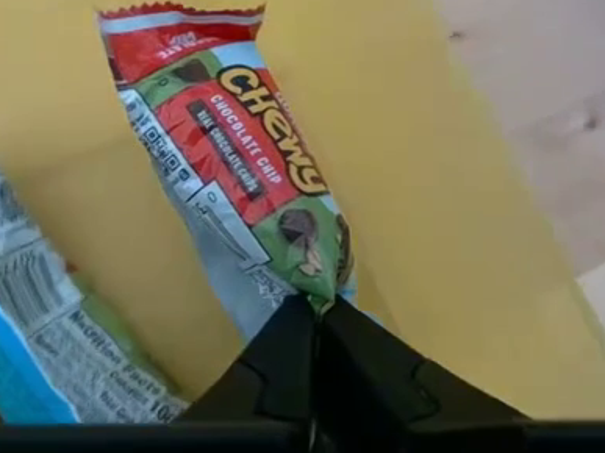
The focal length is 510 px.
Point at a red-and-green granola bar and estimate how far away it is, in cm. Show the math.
Pixel: (225, 139)
Edges: (172, 3), (285, 294)
Apparent size = sqrt((285 - 172)^2 + (294 - 3)^2) = 312 px
Physical size: about 6.9 cm
Distance from the camera = focal length * physical size / apparent size = 510 * 6.9 / 312 = 11.3 cm
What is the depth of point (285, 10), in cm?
16.4
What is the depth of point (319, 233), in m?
0.104
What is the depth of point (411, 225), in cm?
15.3
